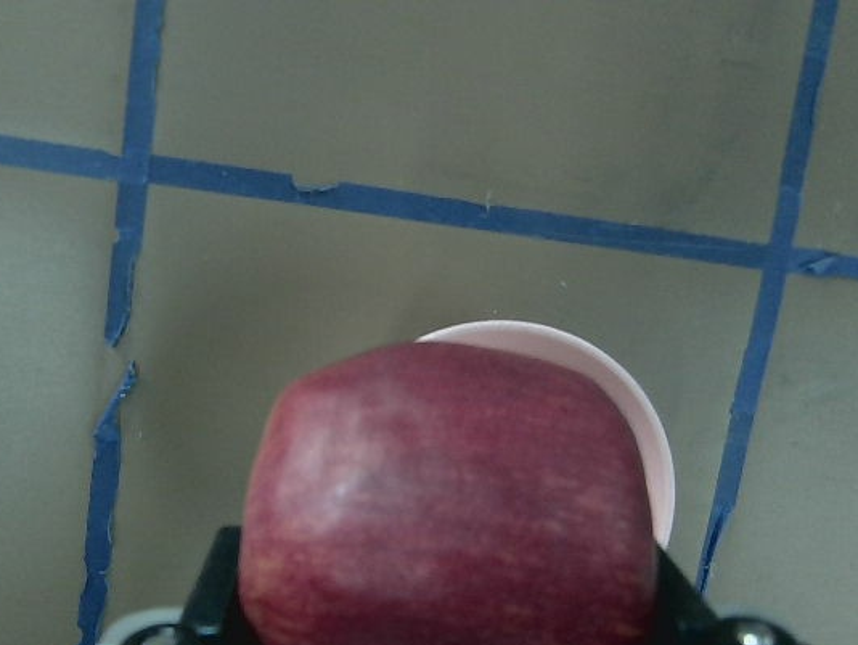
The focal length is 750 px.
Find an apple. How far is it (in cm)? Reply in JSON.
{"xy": [449, 546], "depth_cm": 11.7}
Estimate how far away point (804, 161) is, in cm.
28.6
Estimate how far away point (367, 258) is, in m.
0.27
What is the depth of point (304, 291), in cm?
27.2
